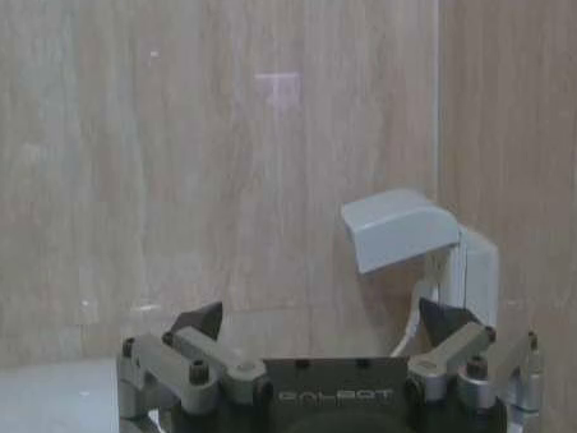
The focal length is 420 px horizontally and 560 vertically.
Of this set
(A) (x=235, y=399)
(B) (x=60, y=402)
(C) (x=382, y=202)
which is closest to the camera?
(A) (x=235, y=399)

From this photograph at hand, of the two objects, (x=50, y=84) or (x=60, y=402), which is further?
(x=50, y=84)

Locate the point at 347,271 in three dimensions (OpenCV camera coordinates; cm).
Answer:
(7.2, 4.9, 50.0)

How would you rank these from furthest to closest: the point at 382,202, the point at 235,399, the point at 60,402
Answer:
the point at 382,202 → the point at 60,402 → the point at 235,399

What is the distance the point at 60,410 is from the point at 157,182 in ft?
0.665

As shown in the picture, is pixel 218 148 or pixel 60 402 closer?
pixel 60 402

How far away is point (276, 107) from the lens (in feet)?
1.607

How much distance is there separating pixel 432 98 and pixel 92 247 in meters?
0.426

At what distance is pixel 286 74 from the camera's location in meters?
0.488

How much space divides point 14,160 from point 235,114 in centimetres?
25.7

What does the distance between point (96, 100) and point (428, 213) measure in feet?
1.264

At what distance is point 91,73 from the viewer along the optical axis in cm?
48.4

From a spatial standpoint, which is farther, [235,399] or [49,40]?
[49,40]

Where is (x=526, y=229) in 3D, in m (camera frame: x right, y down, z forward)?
(0.238, 0.010, 0.401)

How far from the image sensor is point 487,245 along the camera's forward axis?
0.397 meters

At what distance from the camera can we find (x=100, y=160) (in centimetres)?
48.9

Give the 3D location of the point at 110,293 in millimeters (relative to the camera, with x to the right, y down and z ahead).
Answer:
(-208, 66, 495)

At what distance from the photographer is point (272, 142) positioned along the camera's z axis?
0.492 m

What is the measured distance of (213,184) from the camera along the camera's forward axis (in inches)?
19.39

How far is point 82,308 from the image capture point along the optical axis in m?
0.494

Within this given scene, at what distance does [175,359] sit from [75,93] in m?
0.431

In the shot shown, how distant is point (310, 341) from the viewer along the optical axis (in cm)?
50.2

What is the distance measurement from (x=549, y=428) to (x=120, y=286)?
1.550ft
